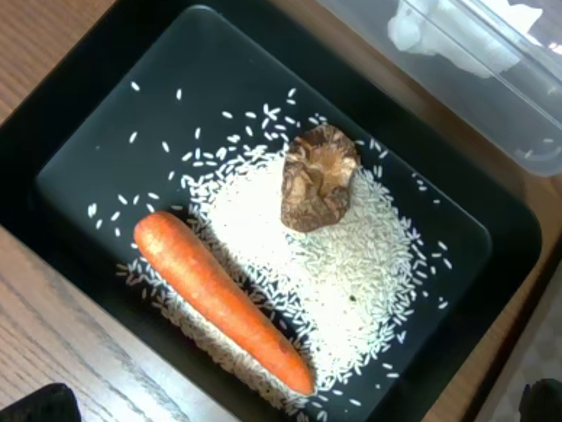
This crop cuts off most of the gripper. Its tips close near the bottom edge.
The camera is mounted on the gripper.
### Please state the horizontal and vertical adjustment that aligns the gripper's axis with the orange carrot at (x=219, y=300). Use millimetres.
left: 45 millimetres, then down: 72 millimetres

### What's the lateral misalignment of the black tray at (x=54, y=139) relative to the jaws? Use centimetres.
left: 14.8 centimetres

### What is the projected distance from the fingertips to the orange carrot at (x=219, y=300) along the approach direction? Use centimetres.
about 14.7 centimetres

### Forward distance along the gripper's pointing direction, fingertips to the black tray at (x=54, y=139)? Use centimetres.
about 20.6 centimetres

